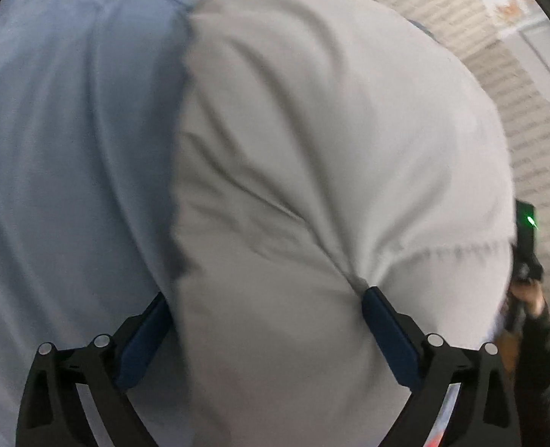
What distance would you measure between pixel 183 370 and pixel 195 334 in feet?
0.066

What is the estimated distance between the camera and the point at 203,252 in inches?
3.16

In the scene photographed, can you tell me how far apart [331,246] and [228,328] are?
5.3 centimetres

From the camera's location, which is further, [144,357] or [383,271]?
[383,271]

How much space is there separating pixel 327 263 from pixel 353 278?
0.052 feet

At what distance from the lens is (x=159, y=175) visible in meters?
0.078

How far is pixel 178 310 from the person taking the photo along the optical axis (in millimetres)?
77

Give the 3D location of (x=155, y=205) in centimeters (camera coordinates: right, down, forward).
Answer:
(-4.3, -0.7, 7.7)

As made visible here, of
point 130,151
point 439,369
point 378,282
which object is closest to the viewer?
point 439,369

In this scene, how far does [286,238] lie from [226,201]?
0.087 ft

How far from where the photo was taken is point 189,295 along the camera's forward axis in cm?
7.7

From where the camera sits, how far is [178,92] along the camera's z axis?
0.080m

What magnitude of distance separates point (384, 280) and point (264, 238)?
63mm

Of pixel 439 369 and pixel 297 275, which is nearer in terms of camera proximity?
pixel 439 369

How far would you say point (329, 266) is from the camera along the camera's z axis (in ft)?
0.311

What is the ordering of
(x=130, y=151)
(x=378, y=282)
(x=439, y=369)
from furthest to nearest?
(x=378, y=282) → (x=130, y=151) → (x=439, y=369)

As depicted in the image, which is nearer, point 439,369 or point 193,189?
point 439,369

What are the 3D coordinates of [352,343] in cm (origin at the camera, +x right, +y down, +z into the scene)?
(3.6, 5.3, 9.2)

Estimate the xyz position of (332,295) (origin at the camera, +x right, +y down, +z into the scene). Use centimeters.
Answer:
(2.4, 3.0, 9.3)

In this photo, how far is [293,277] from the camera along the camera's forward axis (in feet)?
0.293

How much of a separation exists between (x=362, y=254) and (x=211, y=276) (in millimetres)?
64

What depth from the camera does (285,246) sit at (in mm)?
90
